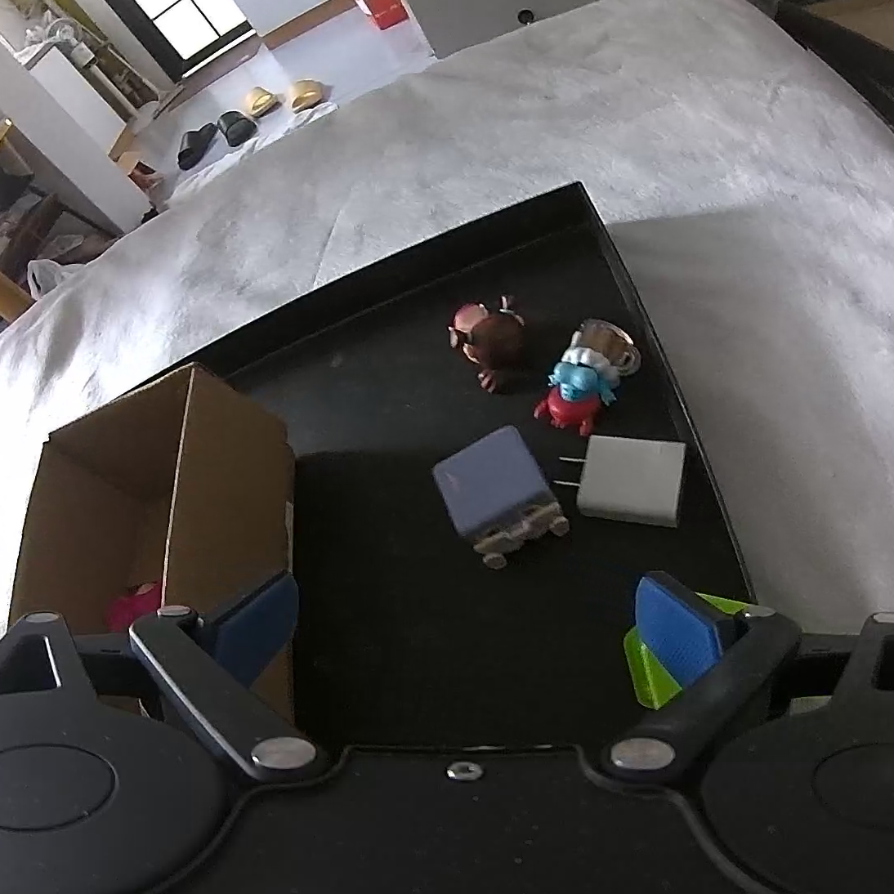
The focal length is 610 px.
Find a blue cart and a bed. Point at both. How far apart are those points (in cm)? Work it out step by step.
Blue cart: at (497, 485), depth ≈ 27.2 cm
Bed: at (734, 138), depth ≈ 36.7 cm
Offset across the image ≈ 29.2 cm
Depth offset = 36.7 − 27.2 = 9.5 cm
Straight-line distance = √(offset across the image² + depth offset²) = √(29.2² + 9.5²) = 30.7 cm
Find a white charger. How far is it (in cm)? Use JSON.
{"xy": [632, 481], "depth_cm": 27.4}
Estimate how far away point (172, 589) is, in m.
0.246
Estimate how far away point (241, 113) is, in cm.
196.0
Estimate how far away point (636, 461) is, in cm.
27.8
